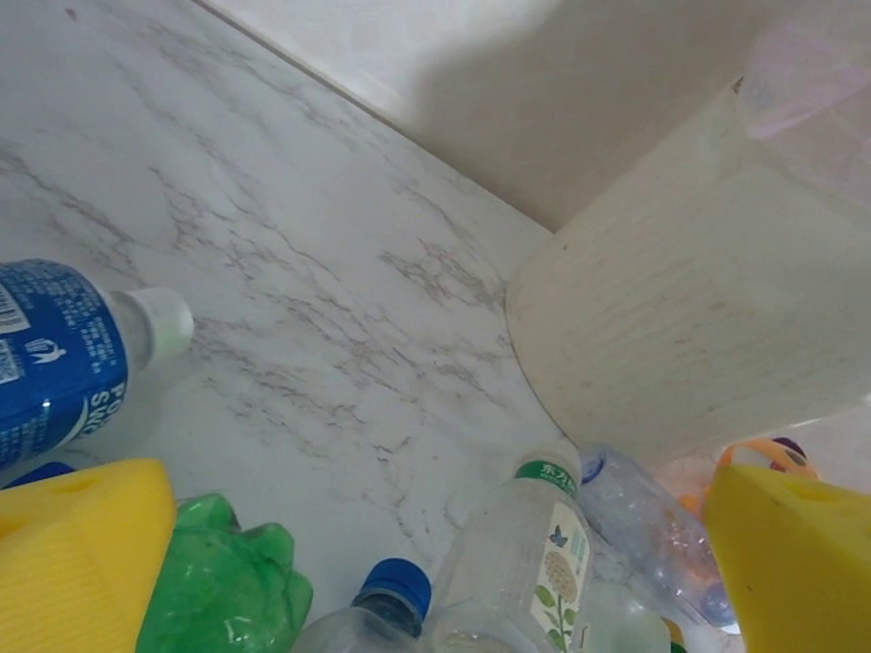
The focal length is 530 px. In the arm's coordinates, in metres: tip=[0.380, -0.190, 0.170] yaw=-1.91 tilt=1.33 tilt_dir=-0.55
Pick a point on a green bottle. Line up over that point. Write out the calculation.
Green bottle: at (232, 595)
Where the gripper would land: (202, 606)
Error right in the image ≈ 0.008 m
Error up in the image ≈ 0.004 m
Image right, in the arm's axes = (cos(yaw), sin(yaw)) = (cos(-1.91), sin(-1.91)) = (-0.333, -0.943)
Image up, in the arm's axes = (-sin(yaw), cos(yaw)) = (0.943, -0.333)
Move = error right × image right + error up × image up = 0.008 × (-0.333, -0.943) + 0.004 × (0.943, -0.333) = (0.001, -0.009) m
New position = tip + move = (0.380, -0.190) + (0.001, -0.009) = (0.381, -0.199) m
Length of the move = √(0.001² + (-0.009)²) = 0.009 m
Lined up to begin with (within 0.02 m)? 0.009 < 0.02, so yes
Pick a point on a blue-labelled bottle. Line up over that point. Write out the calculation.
Blue-labelled bottle: at (383, 622)
Where the gripper would land: (202, 606)
Error right in the image ≈ 0.075 m
Error up in the image ≈ 0.010 m (measured in the arm's xy plane; from this camera angle, the point appears below the landing spot)
Image right, in the arm's axes = (cos(yaw), sin(yaw)) = (cos(-1.91), sin(-1.91)) = (-0.333, -0.943)
Image up, in the arm's axes = (-sin(yaw), cos(yaw)) = (0.943, -0.333)
Move = error right × image right + error up × image up = 0.075 × (-0.333, -0.943) + 0.010 × (0.943, -0.333) = (-0.016, -0.074) m
New position = tip + move = (0.380, -0.190) + (-0.016, -0.074) = (0.364, -0.264) m
Length of the move = √((-0.016)² + (-0.074)²) = 0.076 m
Lined up to begin with (within 0.02 m)? 0.076 ≥ 0.02, so no
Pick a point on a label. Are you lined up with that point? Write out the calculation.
Label: at (61, 350)
Where the gripper would land: (202, 606)
Error right in the image ≈ -0.066 m
Error up in the image ≈ 0.056 m
Image right, in the arm's axes = (cos(yaw), sin(yaw)) = (cos(-1.91), sin(-1.91)) = (-0.333, -0.943)
Image up, in the arm's axes = (-sin(yaw), cos(yaw)) = (0.943, -0.333)
Move = error right × image right + error up × image up = -0.066 × (-0.333, -0.943) + 0.056 × (0.943, -0.333) = (0.075, 0.044) m
New position = tip + move = (0.380, -0.190) + (0.075, 0.044) = (0.455, -0.146) m
Length of the move = √(0.075² + 0.044²) = 0.087 m
Lined up (within 0.02 m)? 0.087 ≥ 0.02, so no
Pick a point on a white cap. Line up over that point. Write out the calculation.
White cap: at (168, 313)
Where the gripper would land: (202, 606)
Error right in the image ≈ -0.042 m
Error up in the image ≈ 0.101 m
Image right, in the arm's axes = (cos(yaw), sin(yaw)) = (cos(-1.91), sin(-1.91)) = (-0.333, -0.943)
Image up, in the arm's axes = (-sin(yaw), cos(yaw)) = (0.943, -0.333)
Move = error right × image right + error up × image up = -0.042 × (-0.333, -0.943) + 0.101 × (0.943, -0.333) = (0.109, 0.006) m
New position = tip + move = (0.380, -0.190) + (0.109, 0.006) = (0.489, -0.184) m
Length of the move = √(0.109² + 0.006²) = 0.109 m
Lined up to begin with (within 0.02 m)? 0.109 ≥ 0.02, so no
